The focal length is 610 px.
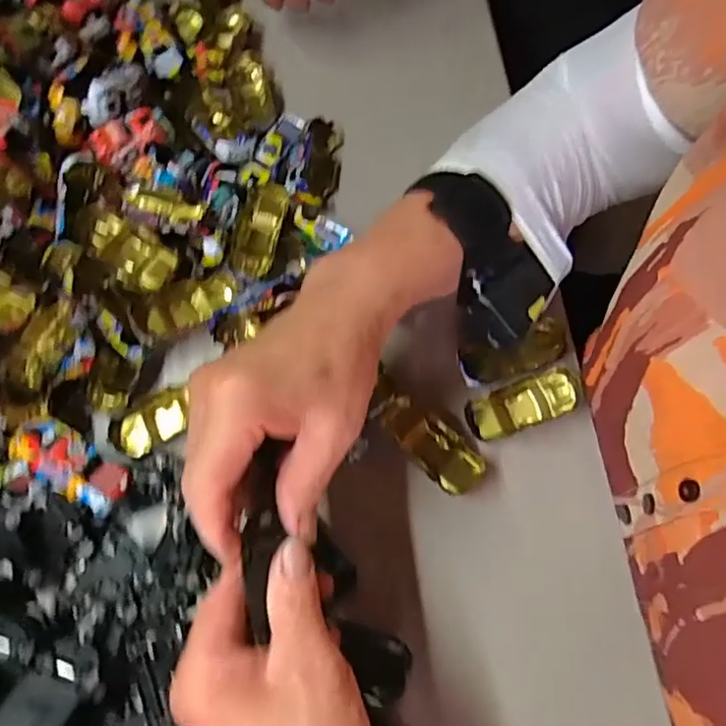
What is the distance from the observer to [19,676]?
0.293 m

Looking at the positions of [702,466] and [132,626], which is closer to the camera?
[702,466]

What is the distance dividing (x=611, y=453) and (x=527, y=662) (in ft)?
0.380

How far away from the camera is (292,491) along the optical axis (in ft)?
0.868

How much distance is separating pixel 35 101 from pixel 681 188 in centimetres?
35.7

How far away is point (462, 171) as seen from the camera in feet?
1.050

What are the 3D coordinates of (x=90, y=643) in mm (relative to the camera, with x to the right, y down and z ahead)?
(-138, 142, 307)

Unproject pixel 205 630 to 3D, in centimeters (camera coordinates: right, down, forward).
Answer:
(-6.4, 10.9, 24.6)

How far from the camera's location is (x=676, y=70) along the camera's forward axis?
0.277m

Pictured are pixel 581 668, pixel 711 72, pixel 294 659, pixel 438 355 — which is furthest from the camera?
pixel 438 355

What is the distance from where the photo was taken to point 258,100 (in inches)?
17.80

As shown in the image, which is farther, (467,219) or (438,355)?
(438,355)

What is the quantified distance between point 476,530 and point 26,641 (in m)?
0.233

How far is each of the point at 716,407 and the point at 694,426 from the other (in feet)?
0.043

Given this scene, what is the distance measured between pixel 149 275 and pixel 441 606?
0.259m

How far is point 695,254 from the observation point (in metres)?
0.245

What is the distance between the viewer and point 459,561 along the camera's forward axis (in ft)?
1.080

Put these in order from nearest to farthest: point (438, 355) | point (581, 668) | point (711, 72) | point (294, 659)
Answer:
point (294, 659), point (711, 72), point (581, 668), point (438, 355)

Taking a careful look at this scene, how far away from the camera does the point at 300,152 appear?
0.400m

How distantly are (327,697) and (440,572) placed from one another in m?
0.117

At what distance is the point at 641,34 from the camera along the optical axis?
0.943 ft

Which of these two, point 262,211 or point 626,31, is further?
point 262,211

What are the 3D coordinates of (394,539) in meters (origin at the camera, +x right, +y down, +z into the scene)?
(0.018, 0.097, 0.332)
